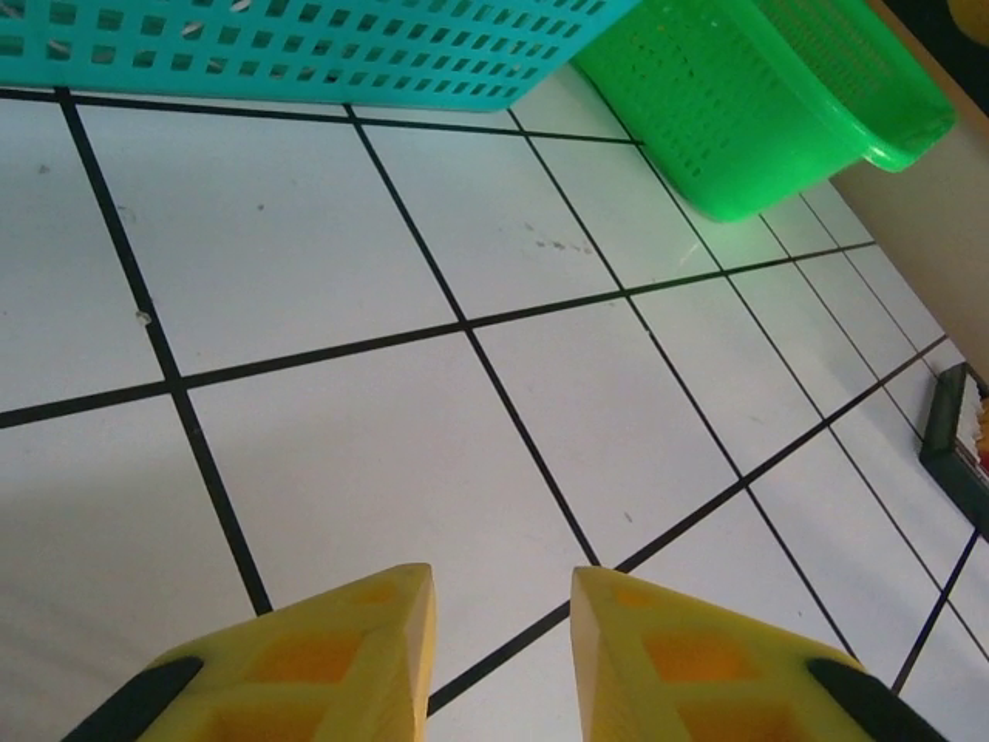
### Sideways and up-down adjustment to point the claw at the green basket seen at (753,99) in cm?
right by 12.9 cm; up by 6.1 cm

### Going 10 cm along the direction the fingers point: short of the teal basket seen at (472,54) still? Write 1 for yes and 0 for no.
1

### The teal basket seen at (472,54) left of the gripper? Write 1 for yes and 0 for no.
1

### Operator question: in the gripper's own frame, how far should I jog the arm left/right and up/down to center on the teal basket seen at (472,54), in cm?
left by 1.0 cm; up by 7.9 cm

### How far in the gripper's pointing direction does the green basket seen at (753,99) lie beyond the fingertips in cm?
around 26.7 cm

